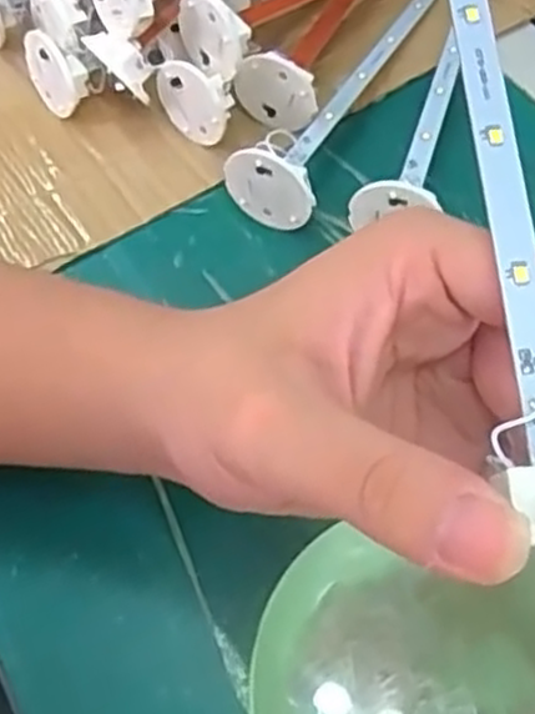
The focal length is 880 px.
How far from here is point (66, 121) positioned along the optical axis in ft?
1.305

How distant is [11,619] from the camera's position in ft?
0.980

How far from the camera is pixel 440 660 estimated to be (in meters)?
0.274

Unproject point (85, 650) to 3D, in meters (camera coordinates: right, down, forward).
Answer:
(-0.055, 0.089, 0.296)

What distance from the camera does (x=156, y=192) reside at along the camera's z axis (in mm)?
377

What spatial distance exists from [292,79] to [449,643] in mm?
227

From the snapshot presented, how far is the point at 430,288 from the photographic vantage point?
195 millimetres

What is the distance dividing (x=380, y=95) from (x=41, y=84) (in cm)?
15.3

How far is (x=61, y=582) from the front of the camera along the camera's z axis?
1.002 ft

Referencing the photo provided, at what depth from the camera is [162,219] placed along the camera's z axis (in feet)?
1.217

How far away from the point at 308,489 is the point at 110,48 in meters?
0.265

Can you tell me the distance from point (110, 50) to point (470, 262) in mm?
240

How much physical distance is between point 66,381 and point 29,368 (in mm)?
13

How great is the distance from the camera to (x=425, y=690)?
27.0 centimetres

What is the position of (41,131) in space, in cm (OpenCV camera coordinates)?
(-10.1, -10.2, 39.8)

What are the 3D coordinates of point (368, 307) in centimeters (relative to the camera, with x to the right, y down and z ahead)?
(2.3, -1.1, 19.6)

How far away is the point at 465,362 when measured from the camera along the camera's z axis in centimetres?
21.4
